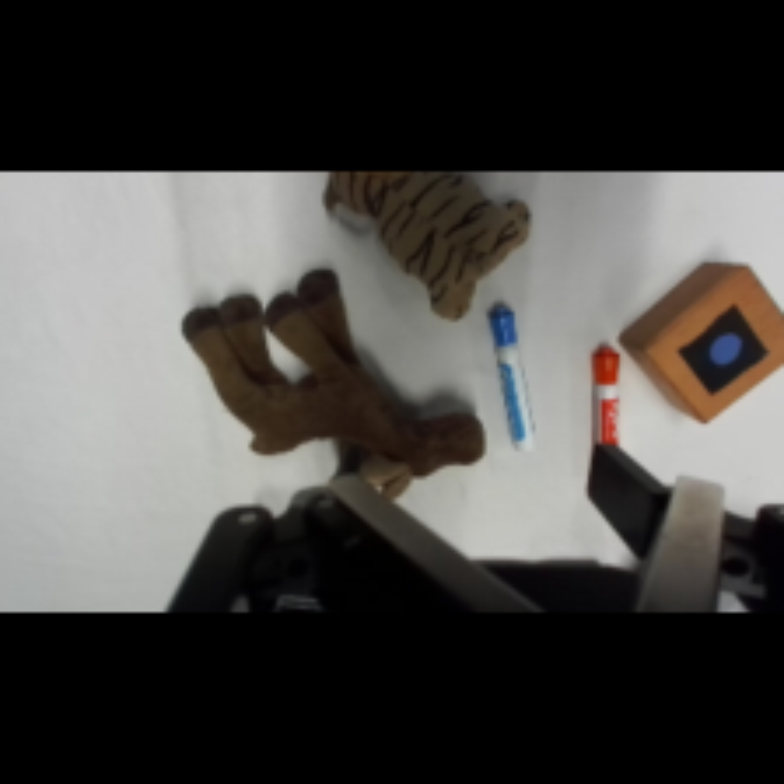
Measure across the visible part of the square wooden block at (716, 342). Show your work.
True size ≈ 9.1 cm
Edge pixels: (673, 291), (753, 387)
Apparent size = √((753 - 673)² + (387 - 291)²) = 125 px
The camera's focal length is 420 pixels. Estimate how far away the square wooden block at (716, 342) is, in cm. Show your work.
Distance from the camera = focal length · true size / apparent size = 420 · 9.1 / 125 = 30.6 cm
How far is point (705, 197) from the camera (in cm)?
31.1
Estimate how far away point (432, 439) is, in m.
0.315
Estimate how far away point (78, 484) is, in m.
0.381
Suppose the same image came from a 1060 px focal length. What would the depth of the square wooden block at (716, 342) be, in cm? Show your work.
Distance from the camera = focal length · true size / apparent size = 1060 · 9.1 / 125 = 77.2 cm
